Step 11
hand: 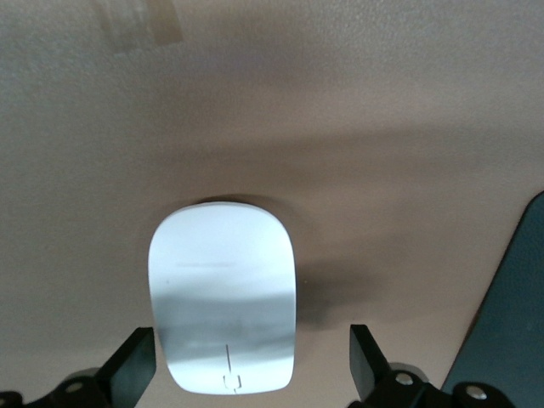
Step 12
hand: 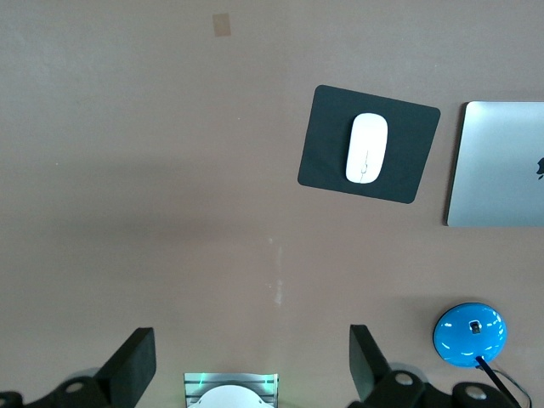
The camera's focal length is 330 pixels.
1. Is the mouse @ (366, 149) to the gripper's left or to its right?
right
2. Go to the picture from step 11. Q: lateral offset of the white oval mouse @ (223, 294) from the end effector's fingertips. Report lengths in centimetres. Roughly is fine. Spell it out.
left by one centimetre
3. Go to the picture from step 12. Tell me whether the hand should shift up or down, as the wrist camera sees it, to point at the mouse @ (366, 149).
up
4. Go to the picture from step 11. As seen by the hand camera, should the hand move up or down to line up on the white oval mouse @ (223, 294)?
up
